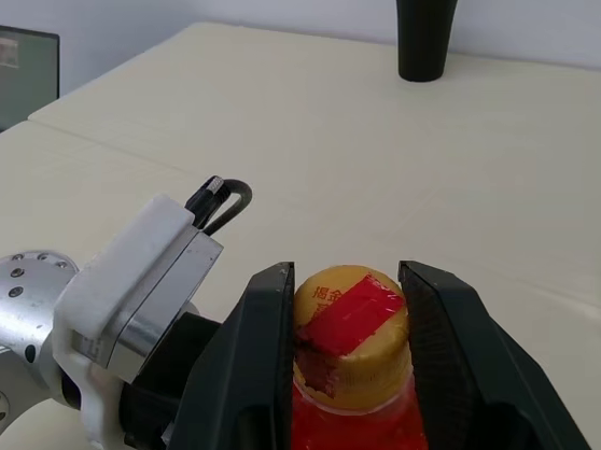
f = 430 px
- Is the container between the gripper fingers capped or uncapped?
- It is capped.
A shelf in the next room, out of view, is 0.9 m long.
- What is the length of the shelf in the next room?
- 0.9 m
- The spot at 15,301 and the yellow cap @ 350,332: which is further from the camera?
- The spot at 15,301
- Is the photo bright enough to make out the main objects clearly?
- Yes, the lighting is even and the main objects are easy to see.
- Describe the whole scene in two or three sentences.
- Two dark gripper fingers are positioned on either side of a red container with a gold-yellow top, above a pale cream surface. A silver and white mechanical part with a black cable appears at the left. A dark cylindrical object stands at the top of the view, near a pale wall.
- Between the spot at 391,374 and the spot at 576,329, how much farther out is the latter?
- 20.8 cm
